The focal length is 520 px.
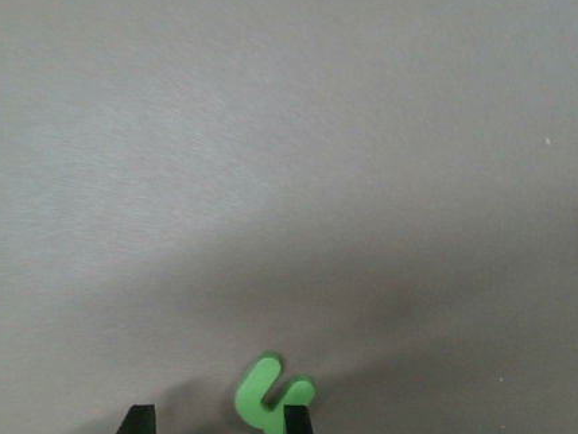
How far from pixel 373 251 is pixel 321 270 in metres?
0.020

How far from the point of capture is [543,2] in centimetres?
19.6

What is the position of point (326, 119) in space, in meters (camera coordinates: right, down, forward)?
(0.013, -0.035, 0.190)

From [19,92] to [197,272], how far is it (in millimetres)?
91

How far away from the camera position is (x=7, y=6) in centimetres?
18.1

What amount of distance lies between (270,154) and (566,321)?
0.124 metres

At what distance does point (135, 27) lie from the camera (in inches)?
7.28

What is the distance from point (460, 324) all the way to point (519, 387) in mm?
32

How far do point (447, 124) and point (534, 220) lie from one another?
0.154ft

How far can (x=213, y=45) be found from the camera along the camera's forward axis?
187mm

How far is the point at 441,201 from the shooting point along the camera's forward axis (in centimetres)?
19.3

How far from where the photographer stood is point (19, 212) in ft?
0.594

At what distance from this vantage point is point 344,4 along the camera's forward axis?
0.625ft

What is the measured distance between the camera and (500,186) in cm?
19.4

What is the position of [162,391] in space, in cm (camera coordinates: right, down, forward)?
(-4.6, 6.3, 18.4)

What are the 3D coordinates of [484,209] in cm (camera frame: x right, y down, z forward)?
(7.0, -0.3, 19.4)

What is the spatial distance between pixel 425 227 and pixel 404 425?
73mm

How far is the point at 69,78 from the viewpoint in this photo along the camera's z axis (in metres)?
0.183
